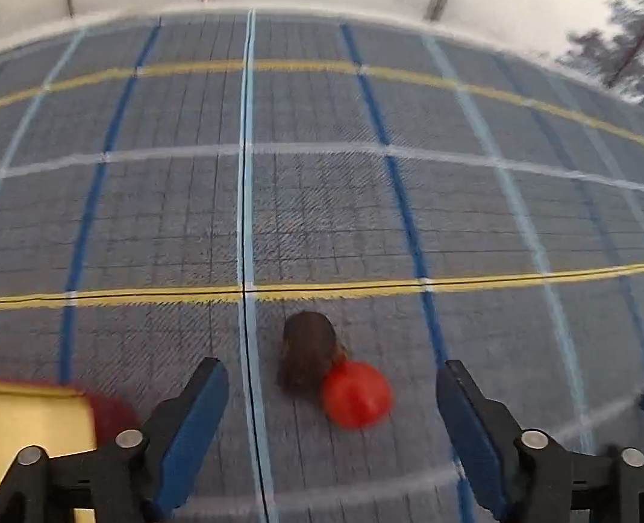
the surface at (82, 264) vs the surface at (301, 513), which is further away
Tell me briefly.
That's the surface at (82, 264).
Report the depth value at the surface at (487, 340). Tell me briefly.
Looks like 20.6 centimeters.
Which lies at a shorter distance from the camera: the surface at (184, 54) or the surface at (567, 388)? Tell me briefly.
The closer one is the surface at (567, 388).
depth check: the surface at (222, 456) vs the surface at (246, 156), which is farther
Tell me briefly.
I think the surface at (246, 156).
